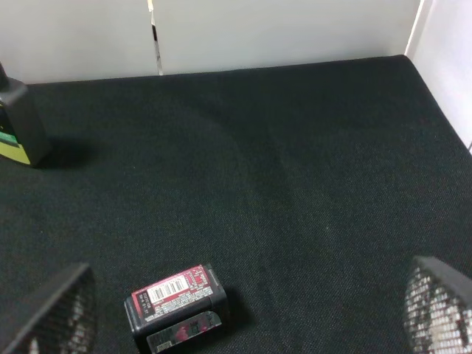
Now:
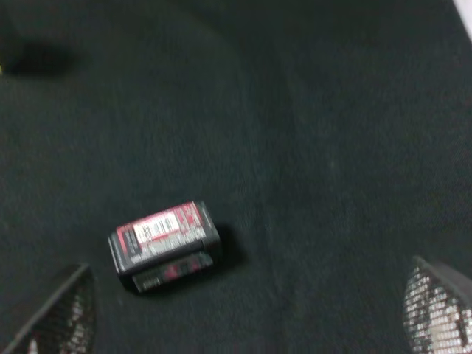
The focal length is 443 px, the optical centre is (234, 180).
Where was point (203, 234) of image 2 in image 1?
[210, 292]
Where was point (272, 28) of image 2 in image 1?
[265, 118]
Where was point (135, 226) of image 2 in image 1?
[148, 289]
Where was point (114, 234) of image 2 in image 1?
[129, 297]
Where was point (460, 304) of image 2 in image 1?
on the gripper
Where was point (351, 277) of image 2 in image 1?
[354, 332]
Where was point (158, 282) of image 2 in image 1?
[170, 344]
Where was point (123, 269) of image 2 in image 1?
[138, 329]
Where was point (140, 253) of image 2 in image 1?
[153, 312]
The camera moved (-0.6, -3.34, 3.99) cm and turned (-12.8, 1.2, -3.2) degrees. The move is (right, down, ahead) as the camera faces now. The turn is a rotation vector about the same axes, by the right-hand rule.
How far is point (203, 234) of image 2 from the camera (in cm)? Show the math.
Match in image 1: (210, 292)
Lens distortion: small
Corrected for the turn = (210, 292) rotated by (12.8, -1.2, 3.2) degrees = (198, 189)
Shift in y = 189 - 234 = -45 px
Pixels from centre = 189 - 180 = 9 px
Depth = (focal length × move down - pixels from centre × move ahead) / shift = (443 × (-3.34) - 9 × 3.99) / (-45) = (-1479.62 - 35.91) / (-45) = -1515.53 / (-45) = 33.7 cm
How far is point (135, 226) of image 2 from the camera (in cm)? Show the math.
Match in image 1: (148, 289)
Lens distortion: small
Corrected for the turn = (148, 289) rotated by (12.8, -1.2, 3.2) degrees = (138, 183)
Shift in y = 183 - 226 = -43 px
Pixels from centre = 183 - 180 = 3 px
Depth = (focal length × move down - pixels from centre × move ahead) / shift = (443 × (-3.34) - 3 × 3.99) / (-43) = (-1479.62 - 11.97) / (-43) = -1491.59 / (-43) = 34.7 cm
